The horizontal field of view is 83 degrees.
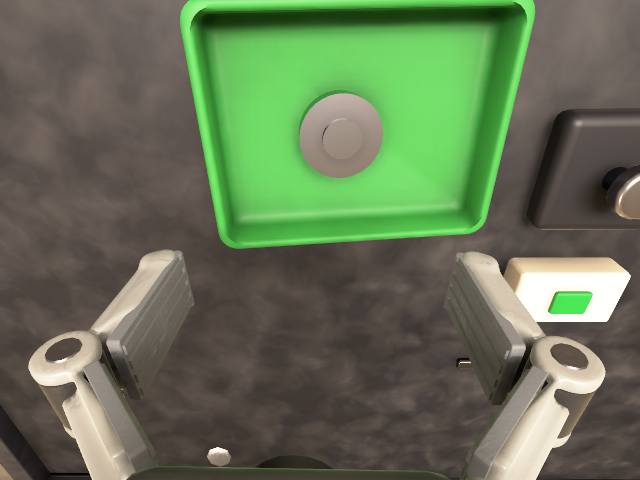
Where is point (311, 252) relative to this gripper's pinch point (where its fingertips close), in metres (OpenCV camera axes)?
(-0.008, -0.001, 0.224)

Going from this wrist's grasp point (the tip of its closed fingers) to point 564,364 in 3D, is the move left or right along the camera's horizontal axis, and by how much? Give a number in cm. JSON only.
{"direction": "right", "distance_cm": 5.7}

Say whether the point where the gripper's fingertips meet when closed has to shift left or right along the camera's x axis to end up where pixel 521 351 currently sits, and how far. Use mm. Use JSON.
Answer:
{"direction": "right", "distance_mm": 51}

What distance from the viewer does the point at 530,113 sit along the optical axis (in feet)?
0.949

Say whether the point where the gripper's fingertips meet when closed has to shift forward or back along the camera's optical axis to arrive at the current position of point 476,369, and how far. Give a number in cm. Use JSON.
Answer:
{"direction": "back", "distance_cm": 2.6}

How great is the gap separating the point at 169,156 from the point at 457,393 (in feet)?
1.428

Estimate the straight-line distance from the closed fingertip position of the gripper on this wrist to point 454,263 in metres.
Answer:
0.049

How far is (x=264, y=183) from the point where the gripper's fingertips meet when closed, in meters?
0.130

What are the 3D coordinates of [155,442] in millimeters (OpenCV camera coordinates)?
(-241, 297, 533)

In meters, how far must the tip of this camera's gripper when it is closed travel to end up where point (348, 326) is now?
0.288

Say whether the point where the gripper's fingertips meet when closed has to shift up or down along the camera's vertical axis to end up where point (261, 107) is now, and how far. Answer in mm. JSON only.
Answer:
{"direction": "up", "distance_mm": 95}

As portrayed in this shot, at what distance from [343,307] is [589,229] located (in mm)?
238

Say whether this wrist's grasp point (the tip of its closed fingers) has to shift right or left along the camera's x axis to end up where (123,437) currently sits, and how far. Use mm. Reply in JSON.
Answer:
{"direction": "left", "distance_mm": 38}

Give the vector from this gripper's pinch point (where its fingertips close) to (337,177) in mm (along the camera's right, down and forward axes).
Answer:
(12, -55, 101)

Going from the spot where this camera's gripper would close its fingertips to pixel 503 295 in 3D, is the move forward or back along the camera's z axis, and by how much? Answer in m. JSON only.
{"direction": "back", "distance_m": 0.029}

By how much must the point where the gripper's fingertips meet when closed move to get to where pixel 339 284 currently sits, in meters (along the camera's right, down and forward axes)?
(0.021, 0.033, 0.244)

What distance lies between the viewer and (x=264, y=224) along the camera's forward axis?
0.258 meters

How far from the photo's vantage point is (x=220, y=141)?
0.226 metres

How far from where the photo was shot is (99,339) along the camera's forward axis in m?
0.097

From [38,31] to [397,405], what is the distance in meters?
0.528
